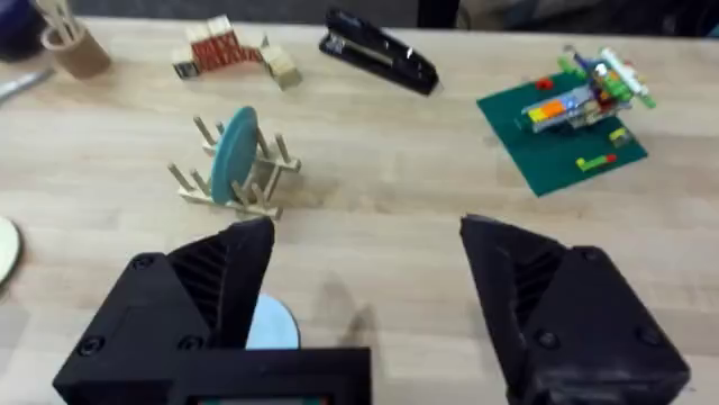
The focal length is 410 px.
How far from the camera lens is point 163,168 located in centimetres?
52.8

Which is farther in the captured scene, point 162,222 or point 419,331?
point 162,222

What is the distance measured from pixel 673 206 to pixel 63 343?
70.1cm

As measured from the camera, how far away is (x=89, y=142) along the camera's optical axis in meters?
0.550

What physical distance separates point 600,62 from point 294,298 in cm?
43.1

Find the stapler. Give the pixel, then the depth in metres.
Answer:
(381, 51), 0.562 metres

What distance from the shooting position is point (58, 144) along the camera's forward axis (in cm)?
55.0

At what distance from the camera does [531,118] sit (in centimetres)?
46.7

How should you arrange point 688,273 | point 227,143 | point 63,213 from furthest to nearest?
point 63,213 > point 688,273 > point 227,143

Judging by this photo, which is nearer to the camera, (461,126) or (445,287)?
(445,287)

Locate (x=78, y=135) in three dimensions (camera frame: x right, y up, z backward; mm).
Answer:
(-388, 83, -555)

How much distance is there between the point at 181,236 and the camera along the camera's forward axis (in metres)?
0.485

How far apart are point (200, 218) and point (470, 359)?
34.3cm

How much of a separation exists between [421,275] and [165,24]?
0.560m

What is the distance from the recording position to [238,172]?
44.3 centimetres

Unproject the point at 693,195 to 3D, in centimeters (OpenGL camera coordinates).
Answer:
(39.5, 0.2, -49.2)

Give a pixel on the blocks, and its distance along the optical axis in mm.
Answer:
(230,51), 585 mm

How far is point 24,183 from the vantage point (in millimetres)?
523

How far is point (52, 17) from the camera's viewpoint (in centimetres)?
56.4
